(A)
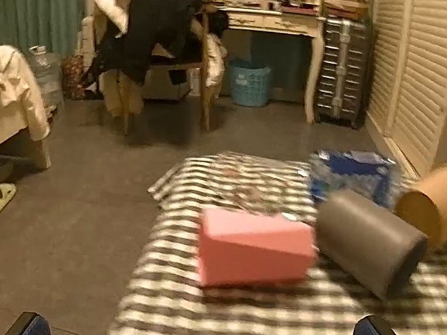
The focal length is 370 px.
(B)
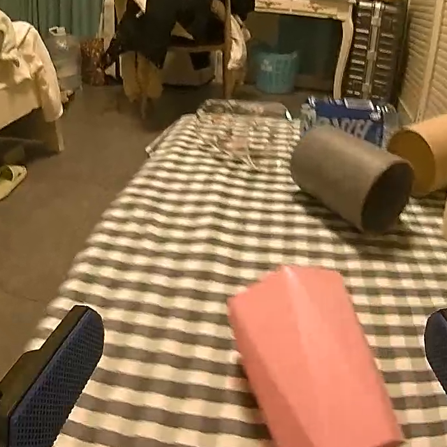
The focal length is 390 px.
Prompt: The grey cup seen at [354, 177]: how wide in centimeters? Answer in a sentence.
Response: For the grey cup seen at [354, 177], the width is 6.7 cm.

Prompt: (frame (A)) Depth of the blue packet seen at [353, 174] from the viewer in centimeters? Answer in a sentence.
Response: The blue packet seen at [353, 174] lies at roughly 40.0 cm from the camera.

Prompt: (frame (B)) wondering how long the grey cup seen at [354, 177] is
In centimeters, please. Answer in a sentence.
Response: The true length of the grey cup seen at [354, 177], not its pixel size, is 11.5 cm.

